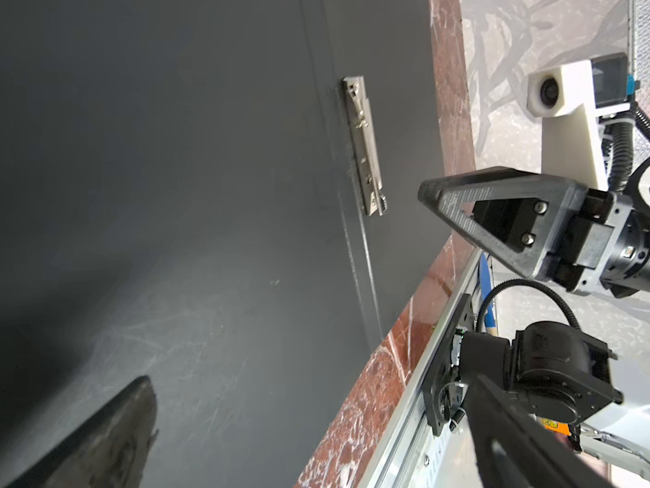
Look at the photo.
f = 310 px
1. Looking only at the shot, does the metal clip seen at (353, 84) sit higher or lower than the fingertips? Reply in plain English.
In the shot, the metal clip seen at (353, 84) appears higher than the fingertips.
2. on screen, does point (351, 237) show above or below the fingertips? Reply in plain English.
Point (351, 237) appears above the fingertips in the picture.
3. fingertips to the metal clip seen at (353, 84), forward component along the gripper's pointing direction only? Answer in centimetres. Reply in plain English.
The metal clip seen at (353, 84) lies ahead of the gripper tips, along the gripper axis, by 18.6 cm.
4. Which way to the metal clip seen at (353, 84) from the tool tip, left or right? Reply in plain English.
The side of the gripper that the metal clip seen at (353, 84) is on is the right.
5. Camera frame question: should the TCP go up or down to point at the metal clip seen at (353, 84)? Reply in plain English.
Going by the hand-eye camera, the hand must shift toward the metal clip seen at (353, 84) up.
